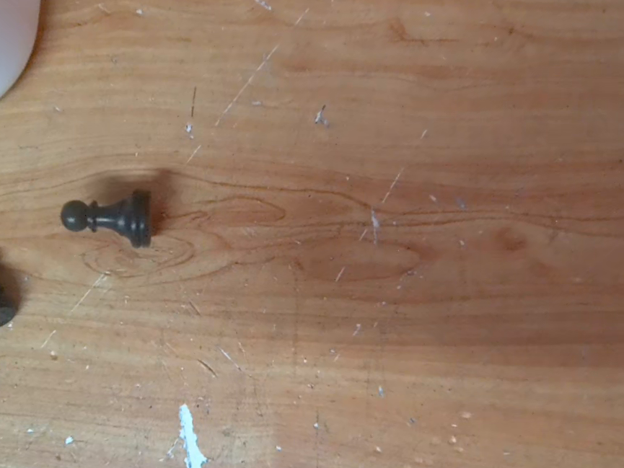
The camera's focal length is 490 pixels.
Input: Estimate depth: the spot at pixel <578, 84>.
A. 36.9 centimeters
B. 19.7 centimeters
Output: B. 19.7 centimeters
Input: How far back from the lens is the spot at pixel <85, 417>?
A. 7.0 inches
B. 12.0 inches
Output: A. 7.0 inches
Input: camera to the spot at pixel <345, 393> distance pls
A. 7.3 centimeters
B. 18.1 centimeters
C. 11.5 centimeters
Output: B. 18.1 centimeters
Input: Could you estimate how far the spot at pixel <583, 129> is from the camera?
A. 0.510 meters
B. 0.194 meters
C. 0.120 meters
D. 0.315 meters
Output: B. 0.194 meters
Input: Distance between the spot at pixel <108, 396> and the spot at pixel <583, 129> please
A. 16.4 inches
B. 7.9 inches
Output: B. 7.9 inches
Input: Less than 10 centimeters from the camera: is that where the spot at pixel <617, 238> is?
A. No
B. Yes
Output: A. No
